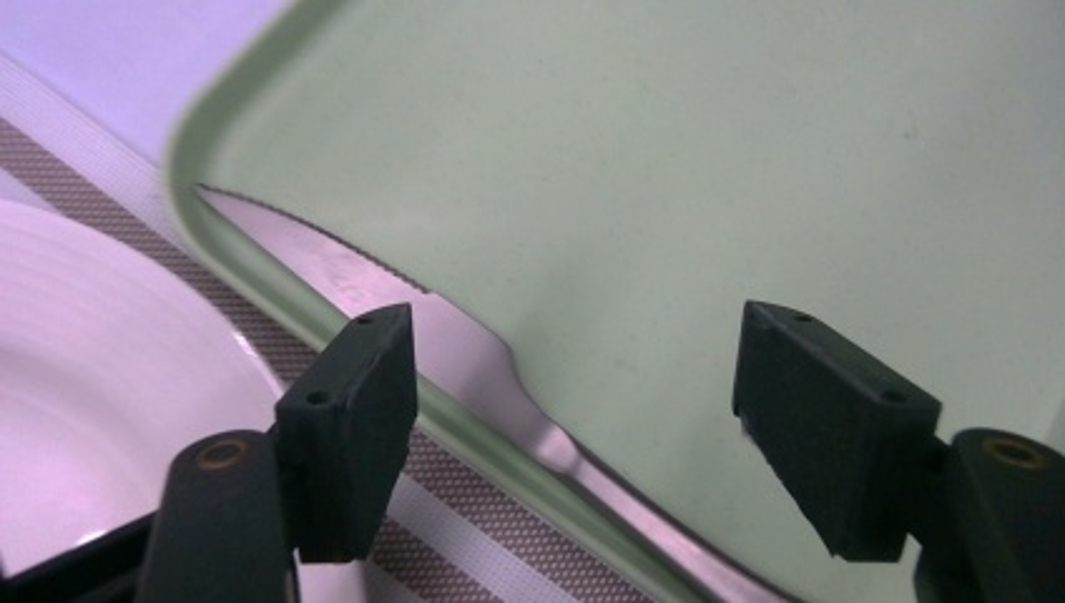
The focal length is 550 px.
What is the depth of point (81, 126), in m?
0.160
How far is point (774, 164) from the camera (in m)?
0.175
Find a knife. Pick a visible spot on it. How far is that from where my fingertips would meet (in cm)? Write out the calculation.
Where the fingertips would meet: pixel (578, 338), depth ≈ 11.4 cm
Knife: pixel (463, 358), depth ≈ 15.2 cm
Ahead = object depth - fingertip depth = 15.2 - 11.4 = 3.8 cm
Right of the fingertips ≈ -2.9 cm
Down from the fingertips ≈ 0.8 cm
Distance = √(ahead² + right² + down²) = √(3.8² + (-2.9)² + 0.8²) = 4.8 cm
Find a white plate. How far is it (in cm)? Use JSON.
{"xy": [134, 375], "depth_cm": 12.1}
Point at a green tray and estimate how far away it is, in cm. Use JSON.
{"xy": [619, 167], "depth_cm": 16.9}
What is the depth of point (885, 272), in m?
0.172
